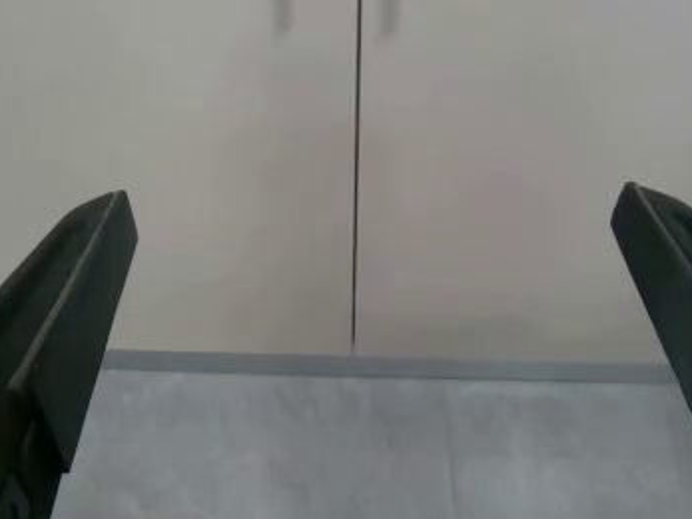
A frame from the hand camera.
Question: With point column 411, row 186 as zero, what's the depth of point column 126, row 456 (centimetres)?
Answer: 17.8 centimeters

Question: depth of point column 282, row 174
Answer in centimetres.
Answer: 51.6 centimeters

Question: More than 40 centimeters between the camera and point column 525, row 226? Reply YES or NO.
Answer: YES

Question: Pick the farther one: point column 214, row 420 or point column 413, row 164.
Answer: point column 214, row 420

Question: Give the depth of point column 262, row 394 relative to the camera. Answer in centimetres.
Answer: 75.9 centimeters

